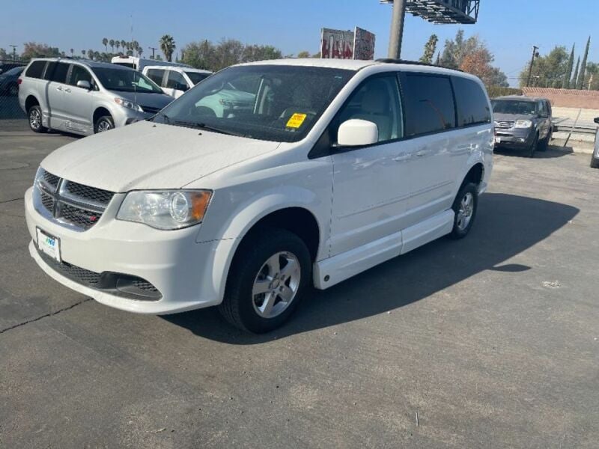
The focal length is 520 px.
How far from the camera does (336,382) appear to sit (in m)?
3.14

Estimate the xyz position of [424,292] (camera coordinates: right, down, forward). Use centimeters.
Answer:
(111, 60, 463)

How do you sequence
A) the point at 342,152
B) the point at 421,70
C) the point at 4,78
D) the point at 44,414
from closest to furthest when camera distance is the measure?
the point at 44,414, the point at 342,152, the point at 421,70, the point at 4,78

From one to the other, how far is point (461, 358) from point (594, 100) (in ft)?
186

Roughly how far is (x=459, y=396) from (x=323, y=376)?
813 mm

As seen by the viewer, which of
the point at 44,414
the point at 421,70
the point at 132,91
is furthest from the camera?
the point at 132,91

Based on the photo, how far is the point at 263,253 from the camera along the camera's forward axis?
132 inches

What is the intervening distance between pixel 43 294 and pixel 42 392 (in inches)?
52.6

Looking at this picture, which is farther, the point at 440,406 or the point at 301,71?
the point at 301,71

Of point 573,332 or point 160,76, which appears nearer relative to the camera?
point 573,332

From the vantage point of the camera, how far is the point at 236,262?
3285 millimetres

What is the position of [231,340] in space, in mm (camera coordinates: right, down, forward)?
(-462, 789, 3551)

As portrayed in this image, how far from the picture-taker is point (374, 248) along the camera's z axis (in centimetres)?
439

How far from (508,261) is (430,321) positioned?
2.08 meters

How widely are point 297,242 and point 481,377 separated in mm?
1474

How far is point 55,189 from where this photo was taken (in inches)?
136

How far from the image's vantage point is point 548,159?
15.3 metres

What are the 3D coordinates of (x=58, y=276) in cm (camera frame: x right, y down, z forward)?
(-158, 34, 341)

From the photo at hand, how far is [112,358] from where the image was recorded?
322 centimetres

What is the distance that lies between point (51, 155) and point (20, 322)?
1219 millimetres

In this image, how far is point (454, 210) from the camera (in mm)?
5867

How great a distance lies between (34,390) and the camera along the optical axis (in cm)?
287

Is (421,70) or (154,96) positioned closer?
(421,70)
